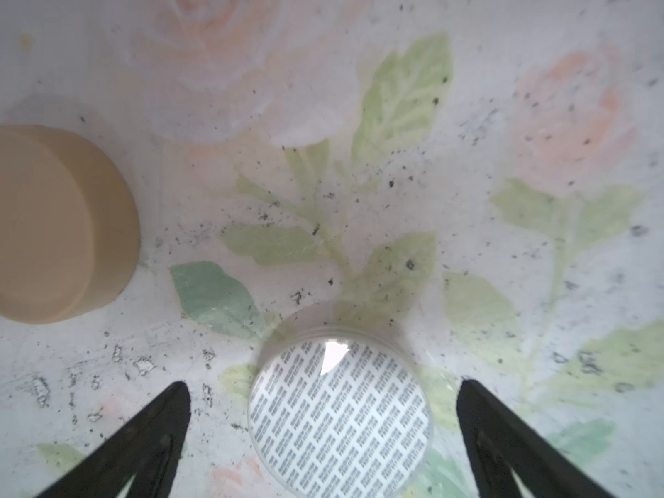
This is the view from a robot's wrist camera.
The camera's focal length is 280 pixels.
1. Which way would a fan aimed from the loose tan lid located at 36,224 at the silver-white patterned lid located at 338,414 push the air, left or right as seen by the camera?
right
2. With respect to the loose tan lid located at 36,224, does a leftward slide of the gripper in the camera image move it toward it or away from it?
toward it
